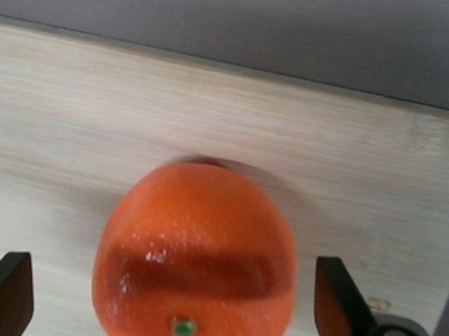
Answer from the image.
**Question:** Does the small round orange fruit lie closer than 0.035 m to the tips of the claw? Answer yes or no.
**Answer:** yes

